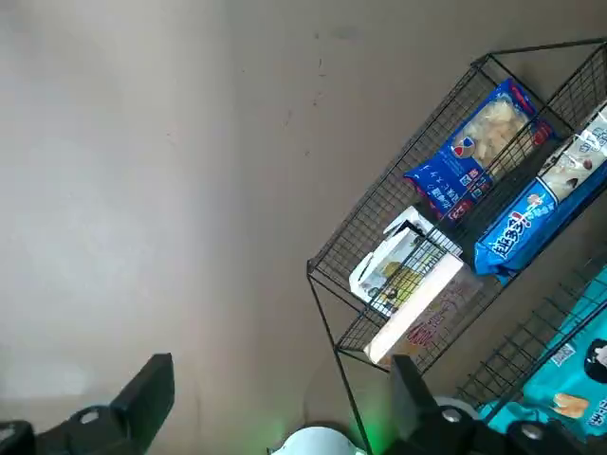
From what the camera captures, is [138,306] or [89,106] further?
[138,306]

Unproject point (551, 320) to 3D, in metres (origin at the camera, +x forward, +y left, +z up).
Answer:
(0.616, -0.417, -0.155)

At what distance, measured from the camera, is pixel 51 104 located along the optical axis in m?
0.58

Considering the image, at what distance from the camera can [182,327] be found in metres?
0.65

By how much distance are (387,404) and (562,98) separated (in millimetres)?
578

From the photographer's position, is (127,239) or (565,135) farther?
(127,239)

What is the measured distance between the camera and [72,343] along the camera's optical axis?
0.67 metres

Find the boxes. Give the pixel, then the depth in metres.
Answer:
[417,293], 0.414 metres

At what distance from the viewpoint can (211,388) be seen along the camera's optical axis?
67.7 centimetres

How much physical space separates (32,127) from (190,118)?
0.26 metres

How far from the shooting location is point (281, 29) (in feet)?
1.77

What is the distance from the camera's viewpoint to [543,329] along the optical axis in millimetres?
620

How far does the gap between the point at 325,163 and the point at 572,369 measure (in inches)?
16.54

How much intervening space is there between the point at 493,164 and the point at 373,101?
0.20 meters

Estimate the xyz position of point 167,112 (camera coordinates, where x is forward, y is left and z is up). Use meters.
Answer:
(0.573, 0.215, 0.183)

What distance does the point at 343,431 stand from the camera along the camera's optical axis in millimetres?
683

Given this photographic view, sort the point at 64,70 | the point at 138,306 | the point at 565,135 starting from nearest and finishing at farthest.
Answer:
the point at 565,135 → the point at 64,70 → the point at 138,306

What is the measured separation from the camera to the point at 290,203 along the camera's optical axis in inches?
23.39
